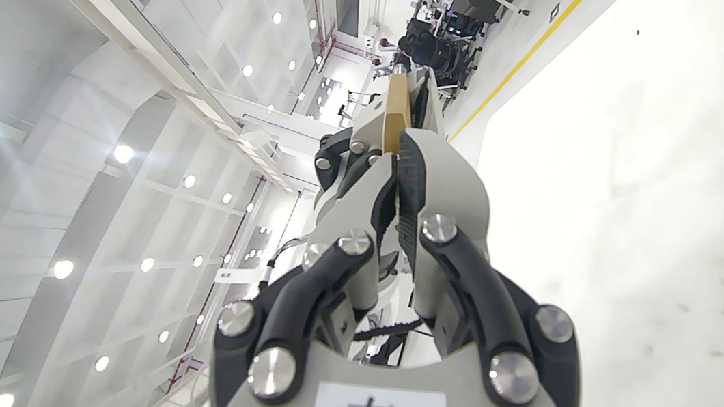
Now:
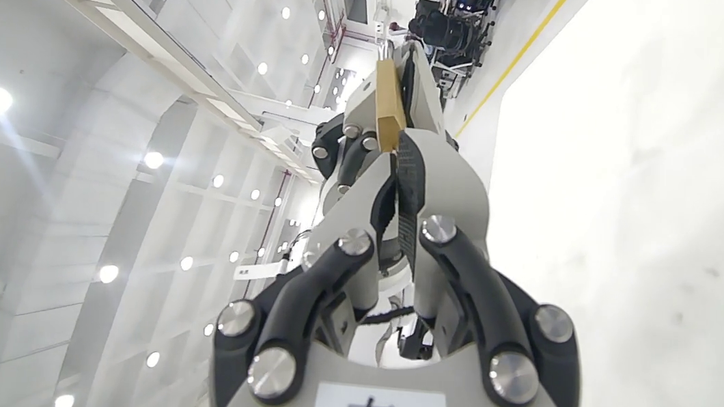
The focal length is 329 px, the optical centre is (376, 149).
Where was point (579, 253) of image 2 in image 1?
[554, 280]
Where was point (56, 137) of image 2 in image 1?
[24, 121]
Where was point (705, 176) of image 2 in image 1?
[680, 215]
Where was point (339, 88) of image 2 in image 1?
[324, 98]
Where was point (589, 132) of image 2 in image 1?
[570, 164]
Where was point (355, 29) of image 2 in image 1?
[345, 41]
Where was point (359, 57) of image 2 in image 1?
[347, 69]
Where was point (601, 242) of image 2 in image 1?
[576, 271]
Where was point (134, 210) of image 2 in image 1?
[98, 204]
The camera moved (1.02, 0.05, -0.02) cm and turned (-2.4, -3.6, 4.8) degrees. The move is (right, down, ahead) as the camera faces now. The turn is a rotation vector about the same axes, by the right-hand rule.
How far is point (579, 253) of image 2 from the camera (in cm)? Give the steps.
In image 1: (554, 280)
Lens distortion: small
Without the rotation = (554, 280) rotated by (2.4, 3.6, -4.8) degrees = (589, 252)
Parallax in x = 589 - 579 = 10 px
Pixels from centre = 589 - 376 = 213 px
Depth = (focal length × move right - pixels from centre × move ahead) / parallax = (329 × 1.02 - 213 × (-0.02)) / 10 = (335.58 - (-4.26)) / 10 = 339.84 / 10 = 34.0 cm
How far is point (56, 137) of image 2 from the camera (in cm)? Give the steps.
In image 1: (24, 121)
Lens distortion: too large to triangulate
Depth by eye ≈ 335.1 cm
